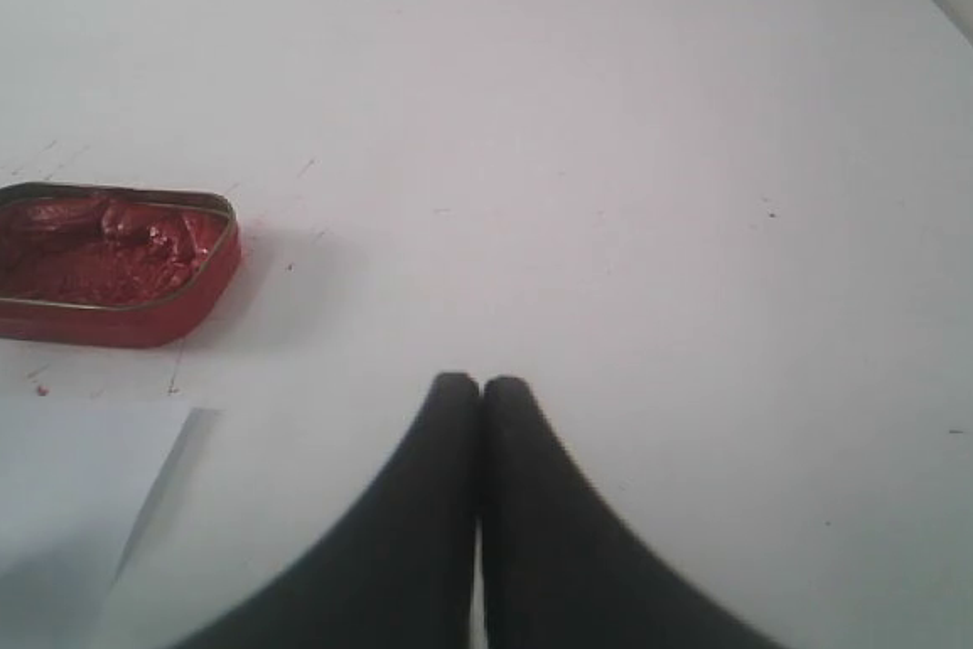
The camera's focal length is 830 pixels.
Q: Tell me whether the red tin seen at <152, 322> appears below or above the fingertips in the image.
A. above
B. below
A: A.
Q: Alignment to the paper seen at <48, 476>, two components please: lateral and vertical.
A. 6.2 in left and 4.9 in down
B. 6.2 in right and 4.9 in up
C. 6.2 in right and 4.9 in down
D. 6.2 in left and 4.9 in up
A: A.
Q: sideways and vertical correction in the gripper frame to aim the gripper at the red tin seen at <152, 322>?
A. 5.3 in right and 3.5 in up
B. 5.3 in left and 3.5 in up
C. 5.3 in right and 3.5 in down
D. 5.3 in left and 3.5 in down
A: D.
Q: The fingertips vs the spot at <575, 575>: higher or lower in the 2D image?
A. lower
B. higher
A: B.
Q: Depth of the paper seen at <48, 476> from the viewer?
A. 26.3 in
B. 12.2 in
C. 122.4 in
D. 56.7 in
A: B.
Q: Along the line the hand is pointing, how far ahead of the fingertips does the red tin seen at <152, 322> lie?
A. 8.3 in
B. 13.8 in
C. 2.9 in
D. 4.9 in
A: A.
